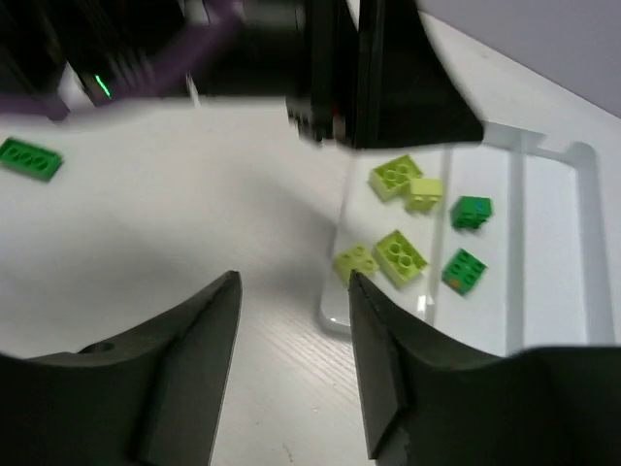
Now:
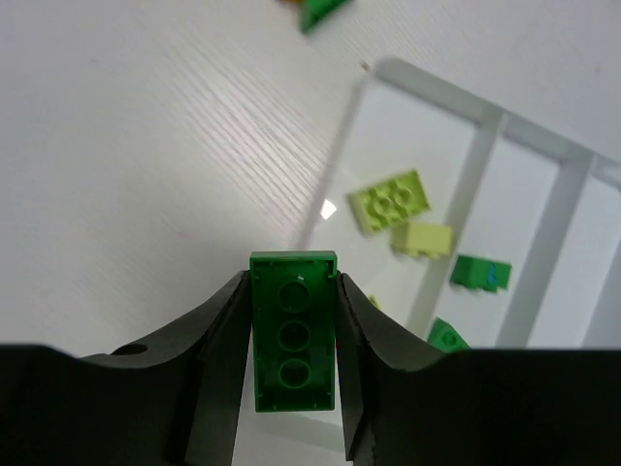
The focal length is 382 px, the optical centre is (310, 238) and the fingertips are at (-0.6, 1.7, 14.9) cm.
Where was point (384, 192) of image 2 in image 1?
[389, 170]
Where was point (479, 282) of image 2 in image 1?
[471, 211]
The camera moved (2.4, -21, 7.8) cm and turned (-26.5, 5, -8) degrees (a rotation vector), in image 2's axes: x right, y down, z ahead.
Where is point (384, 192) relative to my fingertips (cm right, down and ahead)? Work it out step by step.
Match in image 1: (389, 170)
Lens distortion: small
Corrected for the turn = (389, 170) rotated by (26.5, -5, 8) degrees = (392, -28)
Parallax in y = -28 - 192 = -220 px
Pixels from centre = -28 - 238 = -266 px
Depth = (focal length * move down - pixels from centre * move ahead) / parallax = (382 * (-21) - (-266) * 7.8) / (-220) = (-8022 - (-2074.8)) / (-220) = -5947.2 / (-220) = 27.0 cm
Right of the camera = (x - centre x) * depth / focal length = (384 - 310) * 27.0 / 382 = 5.2 cm
Down from the camera = (y - centre y) * depth / focal length = (192 - 238) * 27.0 / 382 = -3.3 cm
From the fingertips = (right, down, depth) - fingertips = (5.2, -3.3, 27.0) - (-0.6, 1.7, 14.9) = (5.8, -5.0, 12.1) cm
Between the fingers? no
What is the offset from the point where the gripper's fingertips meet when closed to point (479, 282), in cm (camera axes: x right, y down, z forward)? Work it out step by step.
Match in image 1: (471, 211)
Lens distortion: small
Corrected for the turn = (471, 211) rotated by (26.5, -5, 8) degrees = (467, 43)
Parallax in y = 43 - 282 = -239 px
Pixels from centre = 43 - 238 = -195 px
Depth = (focal length * move down - pixels from centre * move ahead) / parallax = (382 * (-21) - (-195) * 7.8) / (-239) = (-8022 - (-1521)) / (-239) = -6501 / (-239) = 27.2 cm
Right of the camera = (x - centre x) * depth / focal length = (479 - 310) * 27.2 / 382 = 12.0 cm
Down from the camera = (y - centre y) * depth / focal length = (282 - 238) * 27.2 / 382 = 3.1 cm
From the fingertips = (right, down, depth) - fingertips = (12.0, 3.1, 27.2) - (-0.6, 1.7, 14.9) = (12.6, 1.4, 12.3) cm
Between the fingers? no
